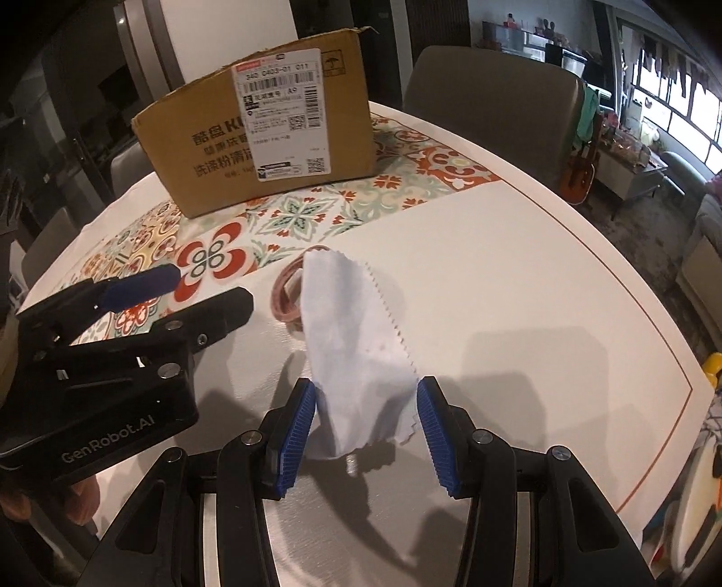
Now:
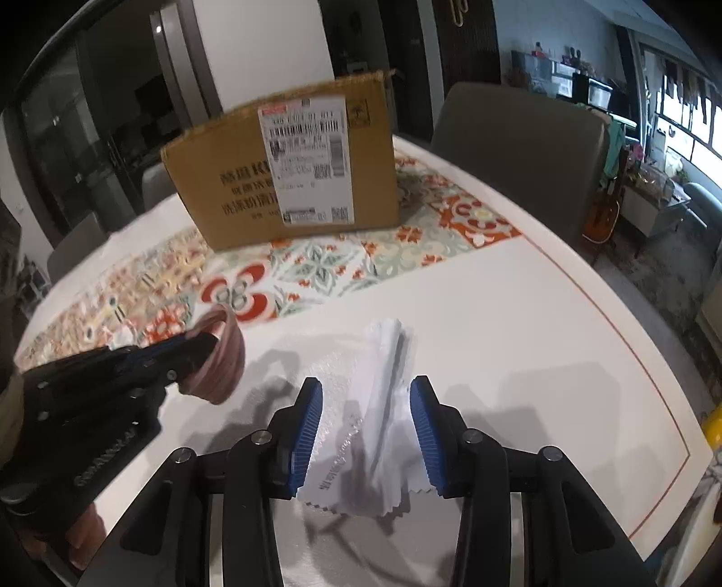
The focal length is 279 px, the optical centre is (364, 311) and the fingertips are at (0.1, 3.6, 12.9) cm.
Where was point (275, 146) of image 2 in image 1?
[249, 101]
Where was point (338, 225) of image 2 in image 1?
[314, 176]
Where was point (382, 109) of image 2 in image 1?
[357, 58]
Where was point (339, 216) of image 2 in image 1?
[315, 168]
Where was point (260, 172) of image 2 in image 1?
[233, 129]
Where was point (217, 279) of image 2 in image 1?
[193, 243]
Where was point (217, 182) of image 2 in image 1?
[189, 143]
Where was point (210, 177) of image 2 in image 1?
[182, 139]
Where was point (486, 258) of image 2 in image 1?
[468, 200]
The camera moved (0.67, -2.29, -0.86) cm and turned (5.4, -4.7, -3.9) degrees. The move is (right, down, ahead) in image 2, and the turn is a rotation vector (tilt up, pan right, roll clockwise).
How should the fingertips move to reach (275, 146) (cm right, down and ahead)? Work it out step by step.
In image 1: (249, 101)
Lens distortion: too large to triangulate
Estimated depth ≈ 19.8 cm
Right of the camera ≈ -7.6 cm
Down from the camera ≈ -14.0 cm
Offset = (right, down, depth) − fingertips = (-7.6, -14.0, 19.8) − (0.1, 3.6, 12.9) = (-7.7, -17.6, 6.9) cm
Between the fingers? no
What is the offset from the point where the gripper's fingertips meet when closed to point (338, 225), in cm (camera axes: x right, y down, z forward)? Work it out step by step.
In image 1: (314, 176)
Lens distortion: too large to triangulate
Estimated depth ≈ 26.6 cm
Right of the camera ≈ -2.6 cm
Down from the camera ≈ -8.6 cm
Offset = (right, down, depth) − fingertips = (-2.6, -8.6, 26.6) − (0.1, 3.6, 12.9) = (-2.7, -12.2, 13.7) cm
Between the fingers? no
